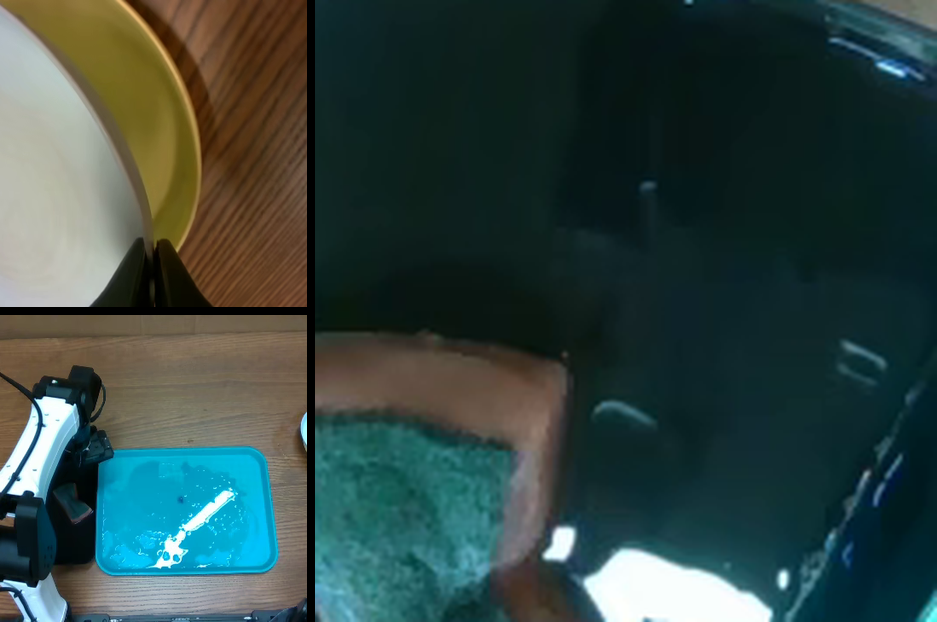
The sponge at (414,602) from point (446,26), distance? In m, please.

0.089 m

How far does the camera sit from the sponge at (414,602)? In m, please.

0.178 m

What depth would a depth sensor at the camera report for point (488,393)? In m, please.

0.171 m

